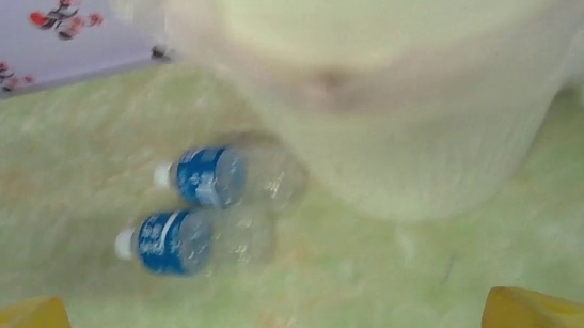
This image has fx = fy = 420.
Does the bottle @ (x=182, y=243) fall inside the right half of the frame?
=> no
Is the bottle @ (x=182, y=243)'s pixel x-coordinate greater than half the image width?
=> no
